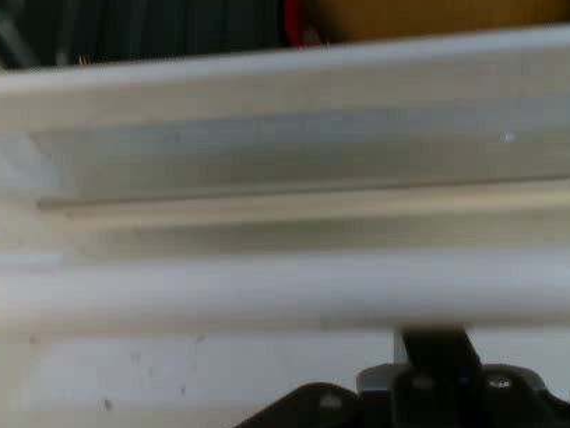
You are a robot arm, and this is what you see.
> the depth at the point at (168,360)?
approximately 0.436 meters
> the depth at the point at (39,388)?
approximately 0.441 meters
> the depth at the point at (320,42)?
approximately 0.396 meters
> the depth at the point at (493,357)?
approximately 0.402 meters
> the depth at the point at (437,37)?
approximately 0.391 meters
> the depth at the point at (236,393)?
approximately 0.421 meters
